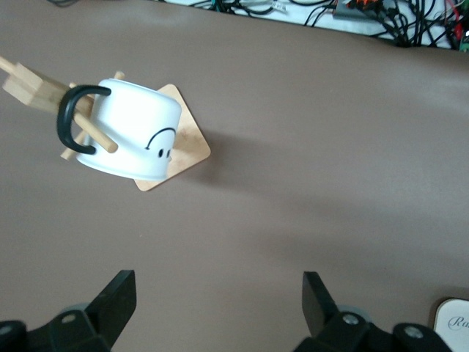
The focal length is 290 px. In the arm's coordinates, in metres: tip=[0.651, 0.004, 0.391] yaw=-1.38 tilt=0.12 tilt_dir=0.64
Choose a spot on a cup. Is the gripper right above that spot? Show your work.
Cup: at (135, 128)
Where the gripper would land: (243, 215)
Offset right in the image ≈ -0.092 m
Offset up in the image ≈ 0.115 m
Image right, in the arm's axes = (cos(yaw), sin(yaw)) = (cos(-1.38), sin(-1.38)) = (0.190, -0.982)
Image up, in the arm's axes = (-sin(yaw), cos(yaw)) = (0.982, 0.190)
Move = offset right × image right + offset up × image up = -0.092 × (0.190, -0.982) + 0.115 × (0.982, 0.190) = (0.095, 0.112) m
Target = tip + move = (0.651, 0.004) + (0.095, 0.112) = (0.746, 0.116) m
Length of the move = √(0.095² + 0.112²) = 0.147 m
Lined up (within 0.02 m)? 0.147 ≥ 0.02, so no
